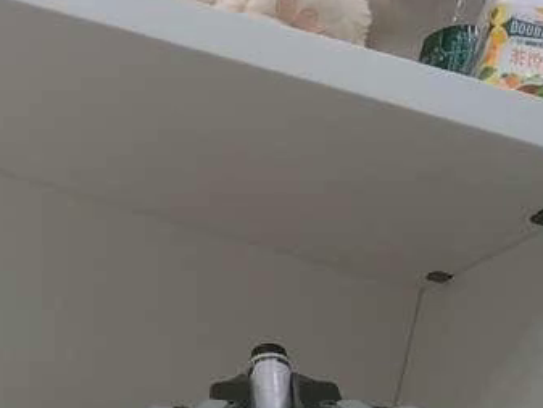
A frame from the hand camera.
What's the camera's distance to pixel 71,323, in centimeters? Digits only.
41.4

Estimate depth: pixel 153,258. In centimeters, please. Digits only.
43.2

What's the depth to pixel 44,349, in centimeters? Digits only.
40.8

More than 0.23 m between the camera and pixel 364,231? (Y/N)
Y

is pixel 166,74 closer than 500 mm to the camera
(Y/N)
Y

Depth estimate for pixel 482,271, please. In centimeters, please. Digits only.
33.4

